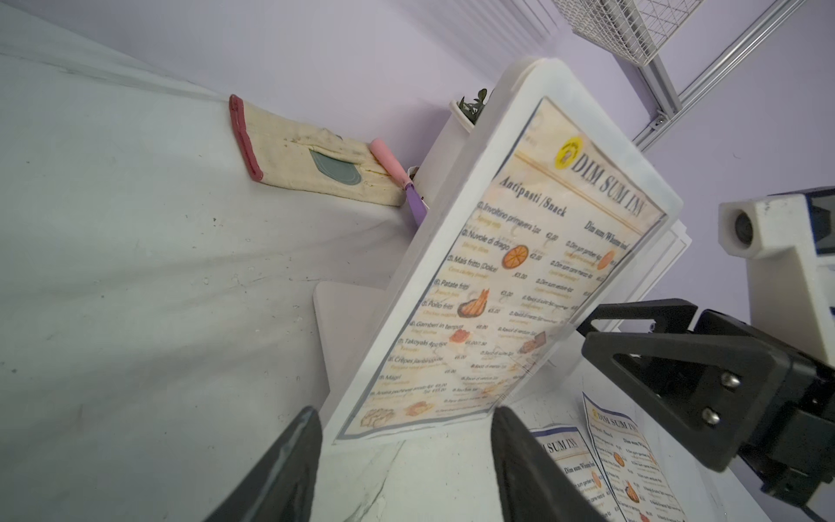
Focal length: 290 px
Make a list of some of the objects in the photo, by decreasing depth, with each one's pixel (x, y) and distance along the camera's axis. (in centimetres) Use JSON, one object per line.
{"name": "pink and purple tool", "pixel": [378, 147], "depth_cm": 47.2}
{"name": "white planter box", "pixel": [436, 166], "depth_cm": 46.5}
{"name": "printed paper menu", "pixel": [642, 492], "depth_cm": 33.6}
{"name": "printed paper menu", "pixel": [565, 445], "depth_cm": 31.0}
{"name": "printed paper menu", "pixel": [557, 218], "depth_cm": 14.1}

